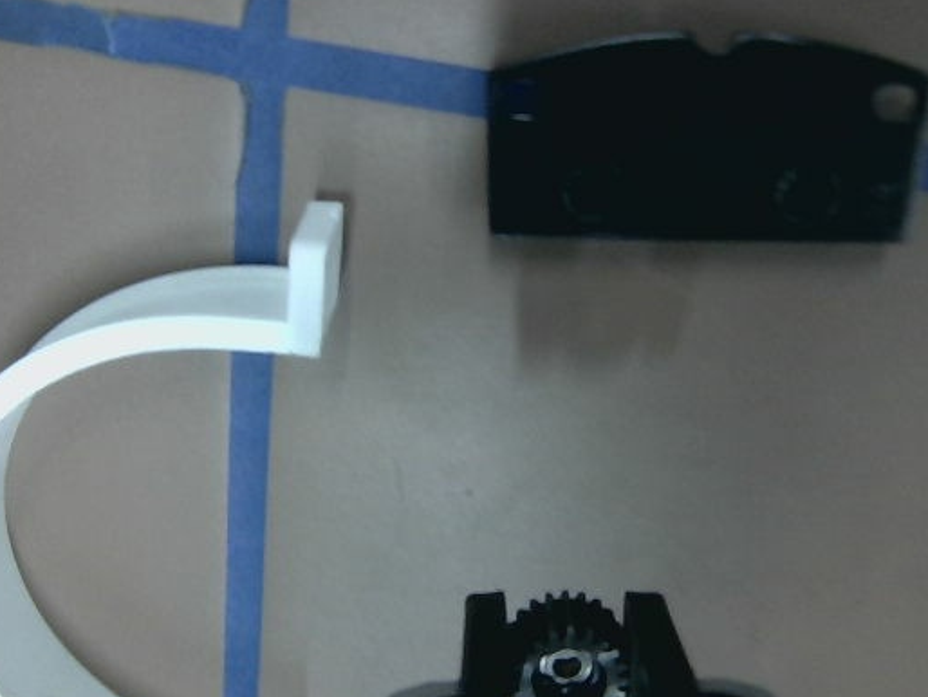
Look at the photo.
Let me know whether the flat black plate exceeds 6.4 centimeters in width. Return a boolean. -> False
depth of the small black toothed bearing gear
(Unit: cm) Number only. -> 15.3
How far off is the white arc strip from whoever took this picture (cm)? Number only. -> 16.8
What's the span of the flat black plate along its longest direction (cm)? Number only. -> 8.7
What's the camera's distance to the flat black plate (cm)? Number only. -> 16.5
